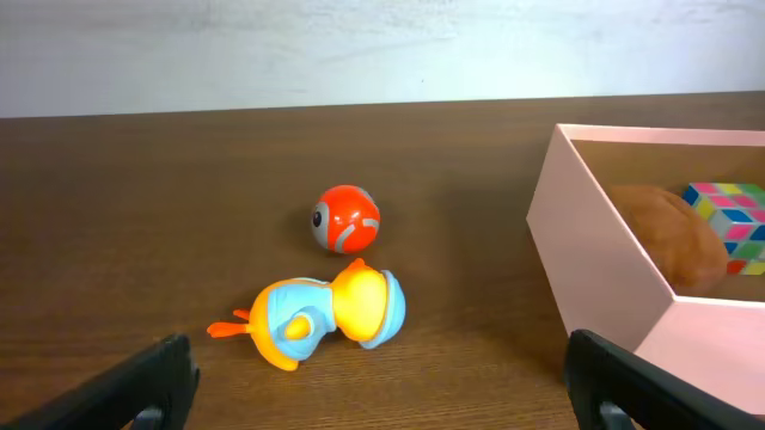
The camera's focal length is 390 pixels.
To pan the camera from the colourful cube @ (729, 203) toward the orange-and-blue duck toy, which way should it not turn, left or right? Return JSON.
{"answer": "right"}
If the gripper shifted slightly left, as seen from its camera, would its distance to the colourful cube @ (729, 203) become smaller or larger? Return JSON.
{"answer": "larger"}
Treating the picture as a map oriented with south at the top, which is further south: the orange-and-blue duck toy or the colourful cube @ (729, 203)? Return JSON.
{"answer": "the colourful cube"}
